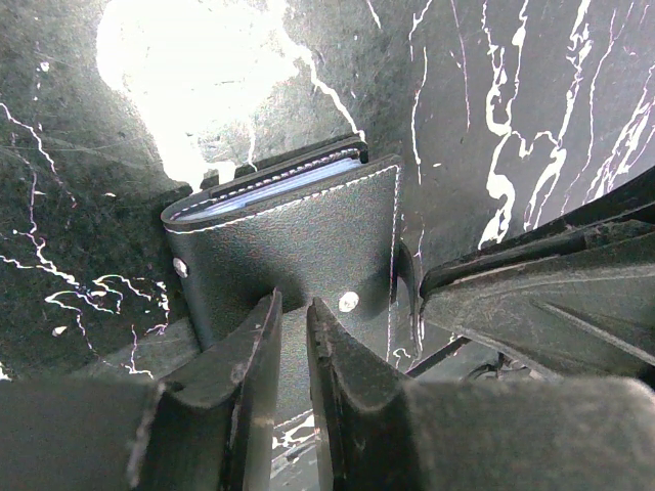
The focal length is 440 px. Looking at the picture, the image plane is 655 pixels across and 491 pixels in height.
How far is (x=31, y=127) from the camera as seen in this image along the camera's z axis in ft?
0.31

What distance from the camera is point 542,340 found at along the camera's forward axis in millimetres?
150

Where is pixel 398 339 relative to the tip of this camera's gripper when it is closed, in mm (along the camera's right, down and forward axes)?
(51, 31, 92)

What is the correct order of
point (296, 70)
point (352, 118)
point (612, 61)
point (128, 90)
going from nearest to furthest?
point (128, 90) < point (296, 70) < point (352, 118) < point (612, 61)

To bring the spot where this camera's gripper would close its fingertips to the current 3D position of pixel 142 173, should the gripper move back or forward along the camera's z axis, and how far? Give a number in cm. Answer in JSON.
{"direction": "back", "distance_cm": 3.3}

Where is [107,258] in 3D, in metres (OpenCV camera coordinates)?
(-0.062, 0.004, 0.121)

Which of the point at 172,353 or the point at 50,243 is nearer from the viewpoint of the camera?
the point at 50,243

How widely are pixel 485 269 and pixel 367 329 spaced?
0.05 metres

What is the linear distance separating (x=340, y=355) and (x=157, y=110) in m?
0.08

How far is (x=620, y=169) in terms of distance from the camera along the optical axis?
0.30m

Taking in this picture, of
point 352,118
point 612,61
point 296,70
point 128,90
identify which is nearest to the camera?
point 128,90

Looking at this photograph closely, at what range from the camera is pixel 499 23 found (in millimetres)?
169

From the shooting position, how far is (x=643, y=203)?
0.455 feet

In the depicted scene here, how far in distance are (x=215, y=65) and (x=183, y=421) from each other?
3.82 inches

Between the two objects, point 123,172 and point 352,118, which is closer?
point 123,172

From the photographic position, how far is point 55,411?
31mm

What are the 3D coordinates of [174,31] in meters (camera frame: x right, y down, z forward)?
(-0.037, -0.052, 0.104)

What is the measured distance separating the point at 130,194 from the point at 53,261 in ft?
0.09

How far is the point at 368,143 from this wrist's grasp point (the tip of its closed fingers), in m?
0.06

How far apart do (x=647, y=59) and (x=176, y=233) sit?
26.9cm

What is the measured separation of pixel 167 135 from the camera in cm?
11.5

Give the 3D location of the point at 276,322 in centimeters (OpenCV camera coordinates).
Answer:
(-1.6, 2.4, 13.6)

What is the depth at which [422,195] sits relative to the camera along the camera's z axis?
19.2cm

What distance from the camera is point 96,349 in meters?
0.13

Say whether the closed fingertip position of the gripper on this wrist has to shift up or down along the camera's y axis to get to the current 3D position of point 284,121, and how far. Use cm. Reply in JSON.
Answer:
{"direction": "up", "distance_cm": 5.7}

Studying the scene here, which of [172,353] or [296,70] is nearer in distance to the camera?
[296,70]

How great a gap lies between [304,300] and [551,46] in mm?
152
